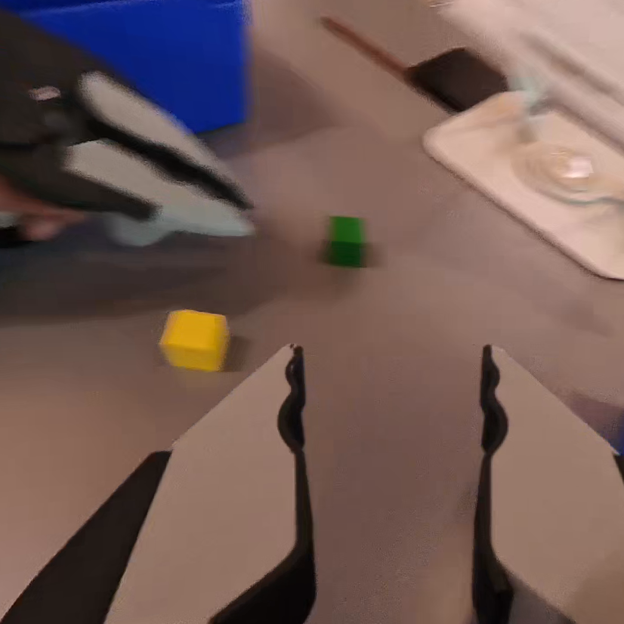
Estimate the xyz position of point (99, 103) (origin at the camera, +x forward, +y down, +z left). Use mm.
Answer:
(290, -100, 102)

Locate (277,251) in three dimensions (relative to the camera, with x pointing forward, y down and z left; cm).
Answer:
(37.5, -4.0, 2.1)

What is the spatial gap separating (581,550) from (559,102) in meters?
0.579

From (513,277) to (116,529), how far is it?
0.355 metres

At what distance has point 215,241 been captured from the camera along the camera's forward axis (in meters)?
0.378

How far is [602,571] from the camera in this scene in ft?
0.190

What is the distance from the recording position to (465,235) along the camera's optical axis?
1.298 ft

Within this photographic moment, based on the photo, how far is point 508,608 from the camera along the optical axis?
0.197 feet

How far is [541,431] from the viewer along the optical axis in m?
0.089

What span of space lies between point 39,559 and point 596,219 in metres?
0.469

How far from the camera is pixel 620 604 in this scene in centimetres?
5.3

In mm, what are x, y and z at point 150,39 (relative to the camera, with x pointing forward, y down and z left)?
(378, -172, 99)

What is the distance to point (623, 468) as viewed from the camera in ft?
0.249

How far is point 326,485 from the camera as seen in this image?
10.38 inches

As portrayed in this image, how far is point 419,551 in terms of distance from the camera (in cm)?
24.0

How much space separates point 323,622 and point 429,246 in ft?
0.917
